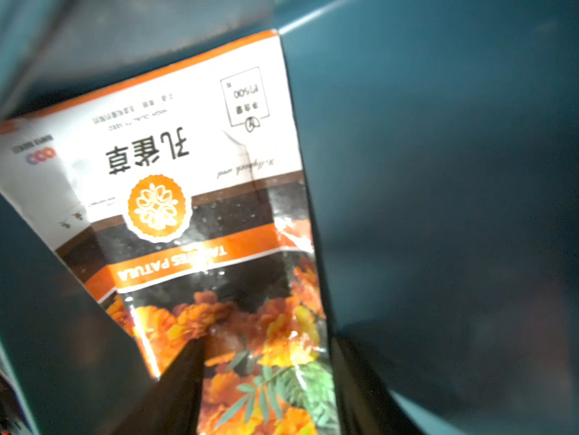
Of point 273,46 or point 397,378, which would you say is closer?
point 273,46

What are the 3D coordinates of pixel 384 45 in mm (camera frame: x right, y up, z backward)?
(25, 42, -67)

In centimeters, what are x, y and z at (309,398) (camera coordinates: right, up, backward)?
(0.7, -6.9, -10.2)

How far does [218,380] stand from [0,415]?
0.358 meters

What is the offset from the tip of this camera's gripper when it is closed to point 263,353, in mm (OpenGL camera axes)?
(-1, -2, -3)

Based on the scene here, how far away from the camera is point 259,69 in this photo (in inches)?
2.91

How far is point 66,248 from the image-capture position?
8.4cm

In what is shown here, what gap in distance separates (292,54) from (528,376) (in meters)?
0.115

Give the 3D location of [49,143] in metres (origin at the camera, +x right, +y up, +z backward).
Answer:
(-0.083, 0.024, -0.075)

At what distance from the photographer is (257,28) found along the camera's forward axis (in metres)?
0.070

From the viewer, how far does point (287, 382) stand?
101mm

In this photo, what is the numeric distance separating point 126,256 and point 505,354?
13.2cm

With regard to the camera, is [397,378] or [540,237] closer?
[540,237]

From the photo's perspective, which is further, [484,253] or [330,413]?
[330,413]

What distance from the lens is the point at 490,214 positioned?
0.245ft

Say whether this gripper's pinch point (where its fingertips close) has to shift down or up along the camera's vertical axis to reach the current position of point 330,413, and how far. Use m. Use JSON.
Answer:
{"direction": "down", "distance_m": 0.025}

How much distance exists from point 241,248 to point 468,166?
0.073 metres

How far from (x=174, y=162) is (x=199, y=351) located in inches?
2.59

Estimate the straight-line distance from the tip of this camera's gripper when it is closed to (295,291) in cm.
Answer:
2.5

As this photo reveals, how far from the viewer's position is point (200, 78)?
0.243ft

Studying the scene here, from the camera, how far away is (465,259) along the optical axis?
0.079 metres

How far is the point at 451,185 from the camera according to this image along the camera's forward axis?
0.247 ft

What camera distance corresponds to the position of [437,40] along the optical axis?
64 mm

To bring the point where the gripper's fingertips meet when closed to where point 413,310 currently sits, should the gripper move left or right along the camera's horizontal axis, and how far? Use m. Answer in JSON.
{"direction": "right", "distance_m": 0.051}

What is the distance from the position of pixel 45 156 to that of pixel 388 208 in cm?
11.7
